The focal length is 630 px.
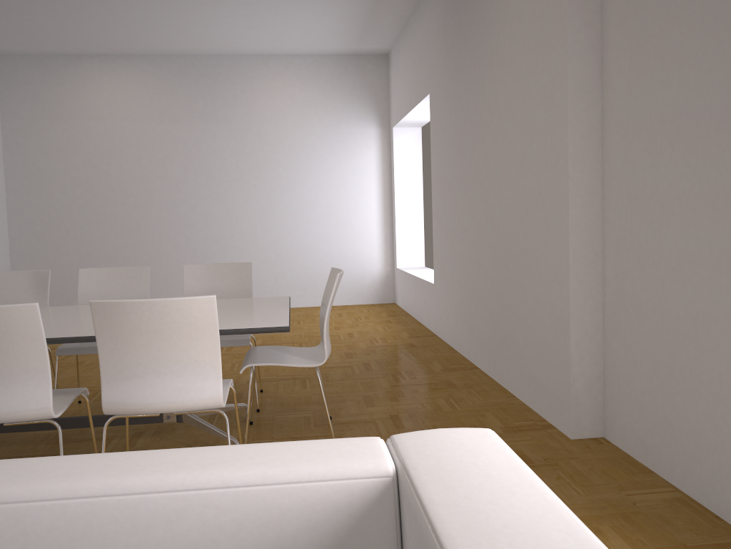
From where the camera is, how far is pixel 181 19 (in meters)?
7.09

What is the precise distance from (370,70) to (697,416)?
23.6 feet

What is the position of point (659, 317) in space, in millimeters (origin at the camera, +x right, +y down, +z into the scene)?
(1316, 250, 2835)

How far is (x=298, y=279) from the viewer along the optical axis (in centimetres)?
892

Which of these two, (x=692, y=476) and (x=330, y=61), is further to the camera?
(x=330, y=61)

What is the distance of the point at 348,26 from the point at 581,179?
16.5 feet

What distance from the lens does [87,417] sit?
3.42m

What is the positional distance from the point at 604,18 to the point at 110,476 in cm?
320

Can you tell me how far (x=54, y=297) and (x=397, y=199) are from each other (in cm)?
484

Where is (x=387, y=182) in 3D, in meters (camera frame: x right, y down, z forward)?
(0.32, -1.11, 8.97)

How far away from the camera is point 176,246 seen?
8689 millimetres

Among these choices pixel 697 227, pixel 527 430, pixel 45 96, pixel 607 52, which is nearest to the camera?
pixel 697 227

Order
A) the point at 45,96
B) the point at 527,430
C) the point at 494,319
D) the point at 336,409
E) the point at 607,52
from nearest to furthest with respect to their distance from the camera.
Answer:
the point at 607,52 → the point at 527,430 → the point at 336,409 → the point at 494,319 → the point at 45,96

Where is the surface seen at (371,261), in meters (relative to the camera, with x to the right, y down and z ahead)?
(0.09, 0.00, 9.02)

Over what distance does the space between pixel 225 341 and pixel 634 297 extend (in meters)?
2.41

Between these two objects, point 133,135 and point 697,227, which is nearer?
point 697,227

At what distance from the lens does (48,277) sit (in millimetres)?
4318

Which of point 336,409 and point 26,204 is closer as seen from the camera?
point 336,409

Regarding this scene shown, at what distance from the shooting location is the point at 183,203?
866 centimetres

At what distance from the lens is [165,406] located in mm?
2512

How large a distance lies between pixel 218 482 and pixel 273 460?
87mm

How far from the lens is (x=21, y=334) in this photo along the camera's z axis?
7.92 ft

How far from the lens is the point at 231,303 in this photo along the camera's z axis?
3829 mm
